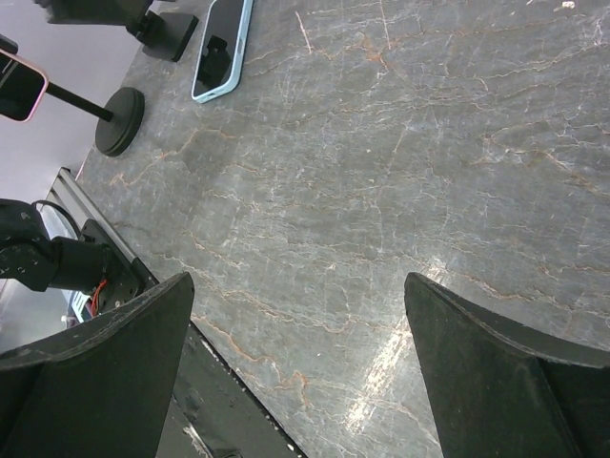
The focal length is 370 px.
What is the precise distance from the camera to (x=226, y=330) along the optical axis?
0.340 meters

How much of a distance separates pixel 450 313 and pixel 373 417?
0.565 ft

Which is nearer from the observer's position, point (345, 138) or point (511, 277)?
point (511, 277)

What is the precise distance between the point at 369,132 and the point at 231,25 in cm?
25.9

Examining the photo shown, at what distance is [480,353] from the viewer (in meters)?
0.087

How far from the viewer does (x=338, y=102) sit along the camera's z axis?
1.081 feet

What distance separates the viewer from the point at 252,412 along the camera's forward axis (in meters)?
0.299

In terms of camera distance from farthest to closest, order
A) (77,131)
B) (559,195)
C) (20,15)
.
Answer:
(77,131) → (20,15) → (559,195)

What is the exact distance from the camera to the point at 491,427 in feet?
0.270

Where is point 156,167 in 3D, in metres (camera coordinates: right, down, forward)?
(-0.191, -0.081, 0.485)

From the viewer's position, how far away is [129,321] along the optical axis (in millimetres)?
96

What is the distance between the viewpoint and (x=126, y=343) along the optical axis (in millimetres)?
93

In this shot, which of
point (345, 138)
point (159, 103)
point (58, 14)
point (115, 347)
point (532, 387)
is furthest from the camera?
point (159, 103)

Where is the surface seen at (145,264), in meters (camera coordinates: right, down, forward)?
(-0.189, 0.042, 0.444)

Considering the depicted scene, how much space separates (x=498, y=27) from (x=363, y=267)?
0.640 ft

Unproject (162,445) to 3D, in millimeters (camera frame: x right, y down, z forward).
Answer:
(-131, 200, 343)

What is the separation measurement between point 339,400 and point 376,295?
0.255 feet

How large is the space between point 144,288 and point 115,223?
0.449 feet

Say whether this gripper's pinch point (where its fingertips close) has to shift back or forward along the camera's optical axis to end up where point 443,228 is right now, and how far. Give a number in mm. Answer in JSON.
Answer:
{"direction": "forward", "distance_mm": 99}

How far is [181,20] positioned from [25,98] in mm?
233

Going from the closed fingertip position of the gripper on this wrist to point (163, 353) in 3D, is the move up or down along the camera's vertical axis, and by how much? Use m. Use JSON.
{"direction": "down", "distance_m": 0.018}

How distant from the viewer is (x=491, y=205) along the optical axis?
234 mm

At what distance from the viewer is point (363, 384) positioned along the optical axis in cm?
25.3

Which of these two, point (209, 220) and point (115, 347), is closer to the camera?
point (115, 347)

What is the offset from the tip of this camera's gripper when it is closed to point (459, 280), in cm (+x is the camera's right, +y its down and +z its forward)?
(10.0, 1.1, 8.5)

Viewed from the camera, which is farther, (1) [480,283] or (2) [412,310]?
(1) [480,283]

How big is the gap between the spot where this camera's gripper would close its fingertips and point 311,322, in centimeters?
14.9
